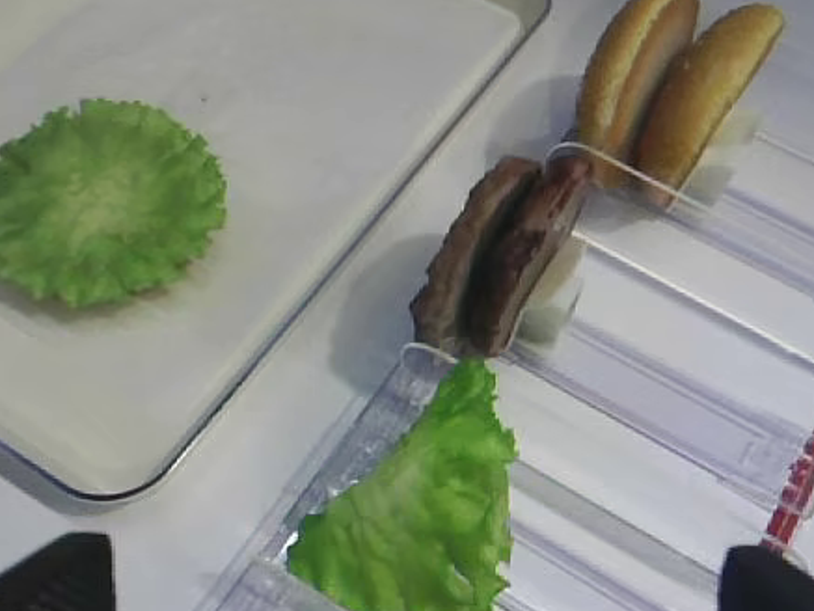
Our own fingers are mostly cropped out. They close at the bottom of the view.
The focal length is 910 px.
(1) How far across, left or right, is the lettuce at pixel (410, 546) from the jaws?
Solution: left: 5 millimetres
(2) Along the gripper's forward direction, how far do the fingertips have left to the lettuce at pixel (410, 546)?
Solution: 177 millimetres
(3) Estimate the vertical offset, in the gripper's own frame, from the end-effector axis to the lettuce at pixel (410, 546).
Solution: down: 100 millimetres
